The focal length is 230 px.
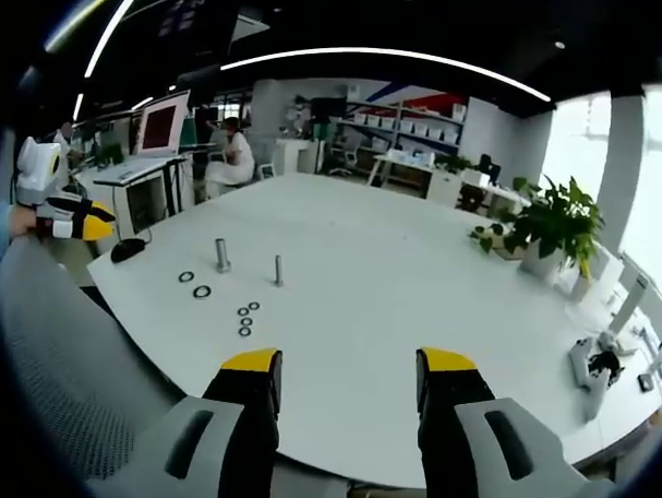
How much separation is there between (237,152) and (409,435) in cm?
250.6

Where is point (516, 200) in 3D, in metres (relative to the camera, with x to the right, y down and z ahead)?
(2.312, -0.611, 2.155)

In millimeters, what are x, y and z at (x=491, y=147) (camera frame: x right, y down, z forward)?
(3525, -2248, 3842)

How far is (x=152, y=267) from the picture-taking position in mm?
402

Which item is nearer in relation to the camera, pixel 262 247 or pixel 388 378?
pixel 388 378

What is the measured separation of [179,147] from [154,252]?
1601mm

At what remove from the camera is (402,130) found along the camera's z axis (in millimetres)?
4547

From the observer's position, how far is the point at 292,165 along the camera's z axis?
367.3 centimetres

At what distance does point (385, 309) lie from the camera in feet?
1.289

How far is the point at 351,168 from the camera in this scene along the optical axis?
4991 mm

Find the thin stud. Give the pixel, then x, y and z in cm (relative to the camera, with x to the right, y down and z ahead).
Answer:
(278, 271), at (-9.4, 4.0, 40.8)

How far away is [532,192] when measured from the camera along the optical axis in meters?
0.541

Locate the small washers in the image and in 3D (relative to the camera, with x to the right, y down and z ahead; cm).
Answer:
[245, 320], at (-13.5, 11.2, 33.5)

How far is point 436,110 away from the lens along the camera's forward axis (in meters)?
4.142

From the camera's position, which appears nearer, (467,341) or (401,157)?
(467,341)

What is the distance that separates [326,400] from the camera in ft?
0.779

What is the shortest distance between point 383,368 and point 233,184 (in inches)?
92.83

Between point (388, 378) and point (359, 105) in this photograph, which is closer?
point (388, 378)

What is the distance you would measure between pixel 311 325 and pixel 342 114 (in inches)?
163.49
